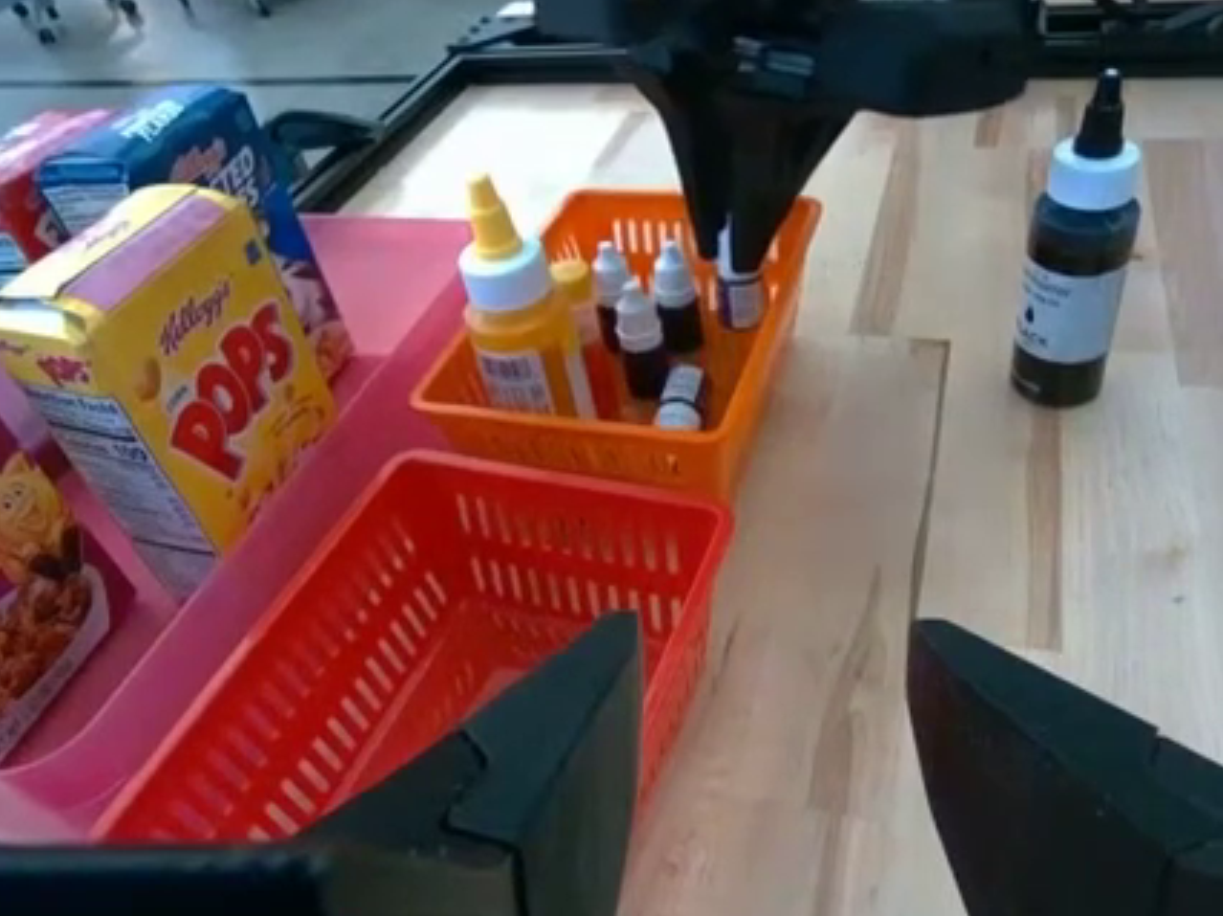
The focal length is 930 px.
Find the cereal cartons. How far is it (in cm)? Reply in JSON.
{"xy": [153, 368], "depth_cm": 26.2}
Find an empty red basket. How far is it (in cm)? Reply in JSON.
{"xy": [440, 641], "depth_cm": 30.6}
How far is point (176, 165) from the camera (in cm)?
32.9
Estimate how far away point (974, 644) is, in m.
0.097
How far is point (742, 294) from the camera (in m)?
0.365
